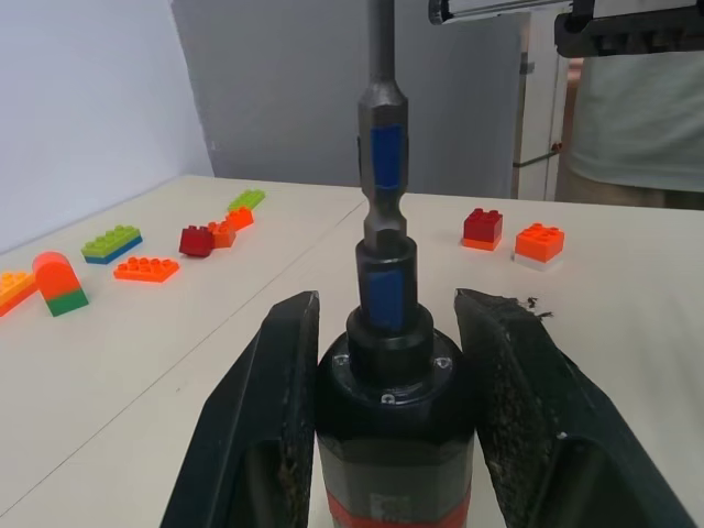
Operator: camera to pixel <282, 397> distance pls
Robot: around 0.06 metres
Operator: camera to pixel <110, 284> distance pls
Robot: around 0.42 metres
Operator: camera to pixel <109, 246> distance pls
Robot: around 0.47 metres
Operator: camera to pixel <581, 132> distance pls
Robot: around 0.79 metres
Operator: camera to pixel <178, 250> distance pls
Robot: around 0.46 metres
